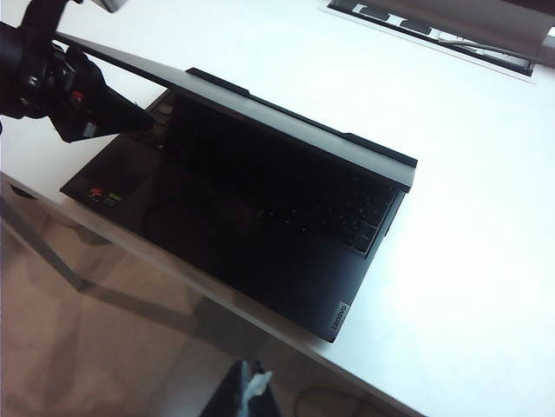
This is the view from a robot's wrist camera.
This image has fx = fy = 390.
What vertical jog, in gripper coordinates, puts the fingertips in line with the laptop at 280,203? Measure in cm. The up/down offset of the laptop at 280,203 from the tool axis, in gripper coordinates, is 15.7 cm down.
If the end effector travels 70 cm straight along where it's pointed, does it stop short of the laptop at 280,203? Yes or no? No
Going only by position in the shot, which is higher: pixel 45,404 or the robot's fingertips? The robot's fingertips are higher in the shot.
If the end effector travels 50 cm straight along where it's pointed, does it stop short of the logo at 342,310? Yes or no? No
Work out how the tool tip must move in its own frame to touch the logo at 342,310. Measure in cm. The TCP reaches the logo at 342,310 after a tool-frame translation of 6.4 cm to the right, 21.2 cm down and 22.1 cm forward.
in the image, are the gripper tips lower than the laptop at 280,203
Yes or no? Yes.
